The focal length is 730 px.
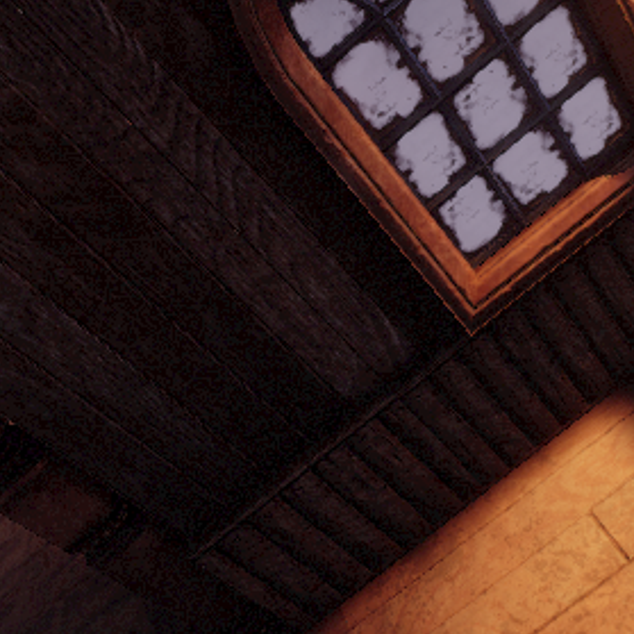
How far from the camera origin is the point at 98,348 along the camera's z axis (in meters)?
2.64

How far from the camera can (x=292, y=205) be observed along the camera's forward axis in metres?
2.56

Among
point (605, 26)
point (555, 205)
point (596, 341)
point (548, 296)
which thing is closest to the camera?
point (605, 26)

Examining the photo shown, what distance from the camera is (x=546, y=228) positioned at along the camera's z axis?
9.40ft

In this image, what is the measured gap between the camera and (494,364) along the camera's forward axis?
3178 mm

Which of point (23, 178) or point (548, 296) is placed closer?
point (23, 178)

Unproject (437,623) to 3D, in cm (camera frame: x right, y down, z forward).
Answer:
(51, 130, 335)

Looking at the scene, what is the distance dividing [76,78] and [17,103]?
0.63 ft

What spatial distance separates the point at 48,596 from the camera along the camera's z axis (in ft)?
16.7

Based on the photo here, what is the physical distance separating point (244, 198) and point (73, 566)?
3.62 meters

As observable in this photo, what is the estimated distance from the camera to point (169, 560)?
3.31 metres

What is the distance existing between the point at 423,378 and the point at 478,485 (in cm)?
75

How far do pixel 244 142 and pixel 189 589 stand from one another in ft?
6.94

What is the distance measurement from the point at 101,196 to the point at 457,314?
145cm

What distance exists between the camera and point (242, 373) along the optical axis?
2882 mm

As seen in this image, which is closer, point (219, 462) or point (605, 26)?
point (605, 26)

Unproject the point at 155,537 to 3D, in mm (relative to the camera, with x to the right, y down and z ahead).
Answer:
(-697, 921, 3236)

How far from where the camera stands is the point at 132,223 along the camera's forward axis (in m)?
2.43

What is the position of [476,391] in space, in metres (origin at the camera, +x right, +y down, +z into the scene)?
(0.68, 0.30, 3.23)

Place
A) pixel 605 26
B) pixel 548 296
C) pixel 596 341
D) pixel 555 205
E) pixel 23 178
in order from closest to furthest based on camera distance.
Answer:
pixel 23 178 → pixel 605 26 → pixel 555 205 → pixel 548 296 → pixel 596 341

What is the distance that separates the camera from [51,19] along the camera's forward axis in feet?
6.64

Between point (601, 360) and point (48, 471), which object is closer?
point (48, 471)

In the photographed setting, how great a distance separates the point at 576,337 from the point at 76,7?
94.6 inches
